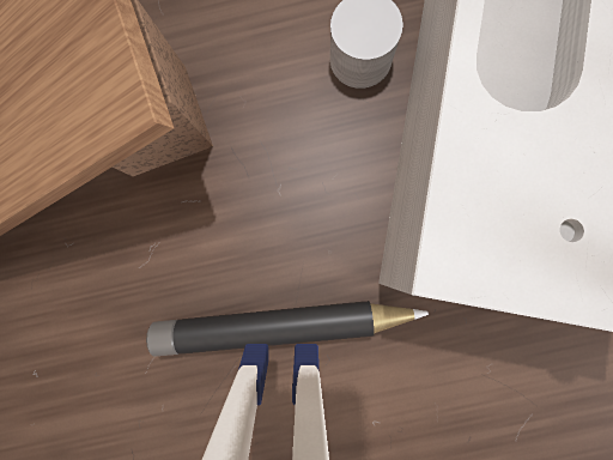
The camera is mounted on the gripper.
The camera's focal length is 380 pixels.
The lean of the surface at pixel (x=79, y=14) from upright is 70 deg.
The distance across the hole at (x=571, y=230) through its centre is 0.7 centimeters.
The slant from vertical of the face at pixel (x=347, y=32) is 90 deg.
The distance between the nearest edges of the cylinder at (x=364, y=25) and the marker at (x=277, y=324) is 10.1 centimeters.
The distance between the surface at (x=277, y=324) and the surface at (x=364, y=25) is 13.1 centimeters.
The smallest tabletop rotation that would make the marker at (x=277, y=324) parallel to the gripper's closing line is 6 deg.
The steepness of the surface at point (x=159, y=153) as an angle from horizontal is 90 deg.
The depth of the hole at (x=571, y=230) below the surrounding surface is 0.4 centimeters.
